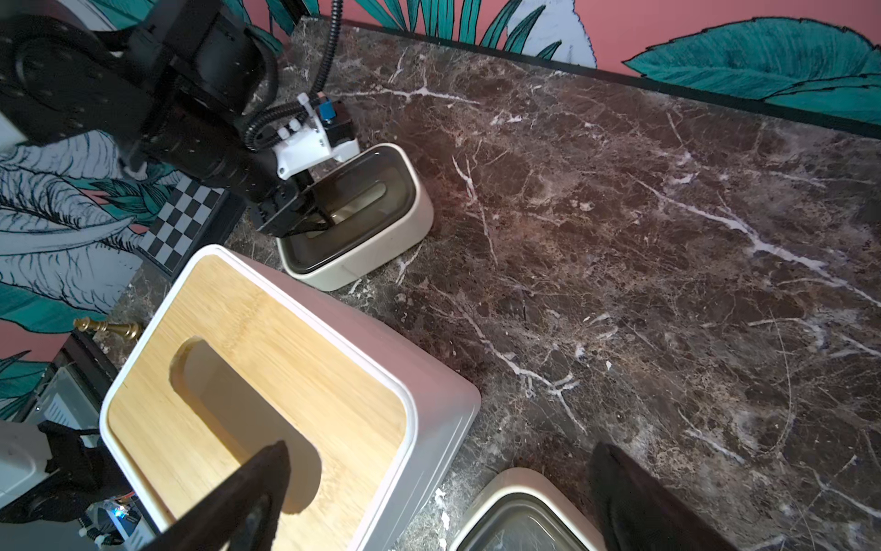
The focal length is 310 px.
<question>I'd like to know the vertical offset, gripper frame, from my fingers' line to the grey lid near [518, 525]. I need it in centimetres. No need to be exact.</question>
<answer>Nudge it 20 cm down.</answer>
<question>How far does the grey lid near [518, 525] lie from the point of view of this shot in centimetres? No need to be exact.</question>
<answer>About 26 cm.</answer>
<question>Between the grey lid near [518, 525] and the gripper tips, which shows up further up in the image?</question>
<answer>In the image, the gripper tips appear further up.</answer>
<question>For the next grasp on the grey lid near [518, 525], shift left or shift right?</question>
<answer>Looks like right.</answer>
